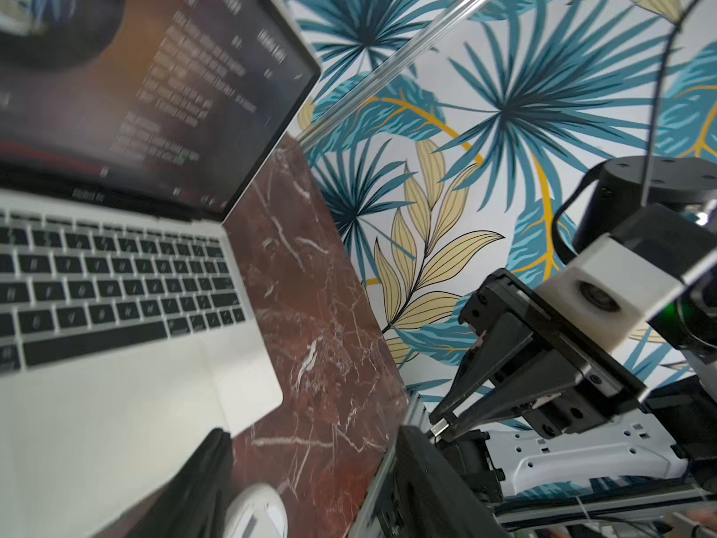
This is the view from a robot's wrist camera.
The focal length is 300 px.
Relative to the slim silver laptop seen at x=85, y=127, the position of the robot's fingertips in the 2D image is lower.
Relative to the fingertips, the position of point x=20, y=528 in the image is lower.
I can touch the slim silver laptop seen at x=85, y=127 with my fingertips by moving 0.160 meters left, 0.075 meters up and 0.168 meters forward.
